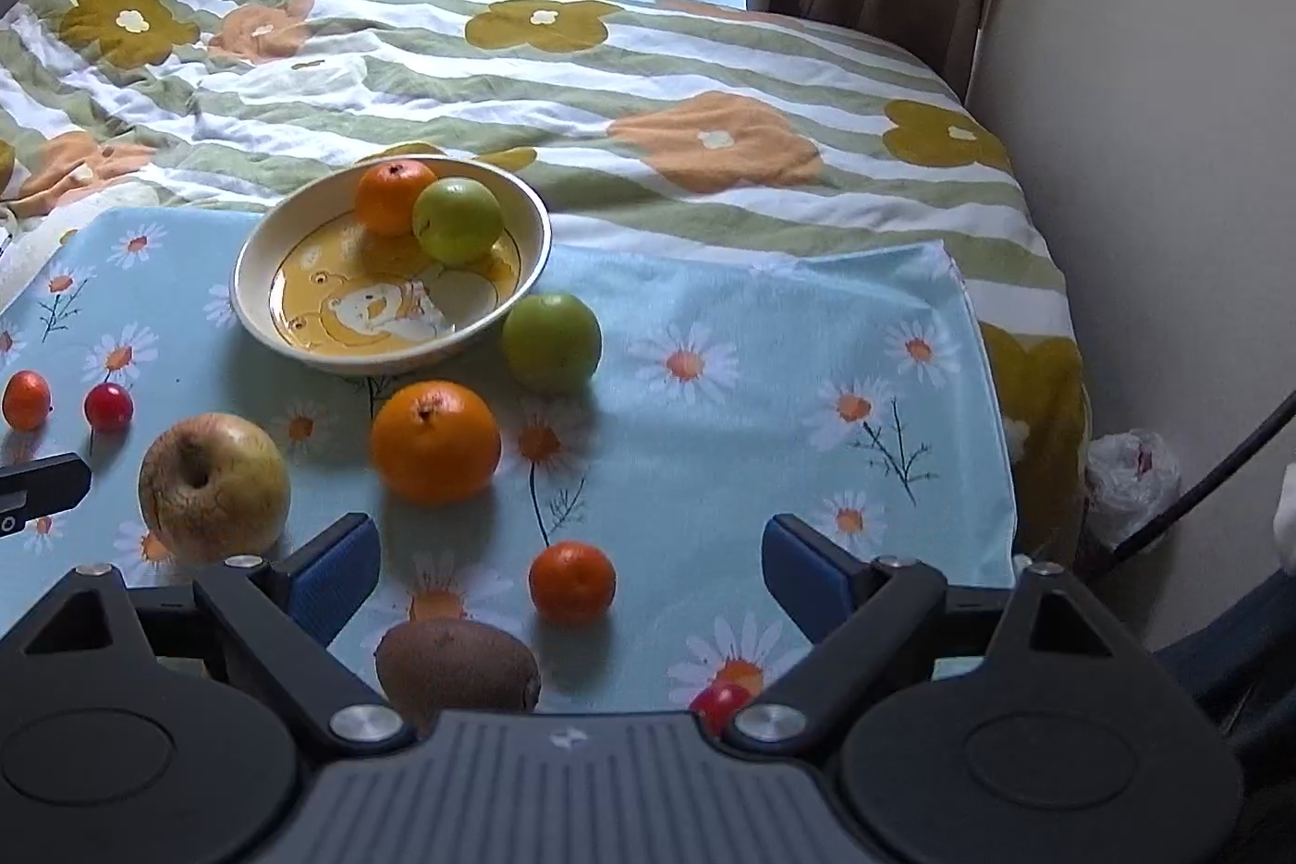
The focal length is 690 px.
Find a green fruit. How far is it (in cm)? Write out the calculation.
Position in the image: (551, 343)
Edge pixels: (551, 293), (551, 395)
Size in the image = 395 - 293 = 102 px
Physical size ≈ 5.2 cm
Distance = focal length * physical size / size in the image = 690 * 5.2 / 102 = 35.2 cm
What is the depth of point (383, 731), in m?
0.056
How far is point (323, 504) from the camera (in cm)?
32.5
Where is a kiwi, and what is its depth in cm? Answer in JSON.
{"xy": [457, 671], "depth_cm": 23.8}
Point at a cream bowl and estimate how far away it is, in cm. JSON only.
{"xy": [250, 310], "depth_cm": 37.7}
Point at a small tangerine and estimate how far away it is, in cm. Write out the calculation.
Position in the image: (572, 580)
Edge pixels: (529, 584), (616, 584)
Size in the image = 616 - 529 = 87 px
Physical size ≈ 3.6 cm
Distance = focal length * physical size / size in the image = 690 * 3.6 / 87 = 28.6 cm
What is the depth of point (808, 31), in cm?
117.5
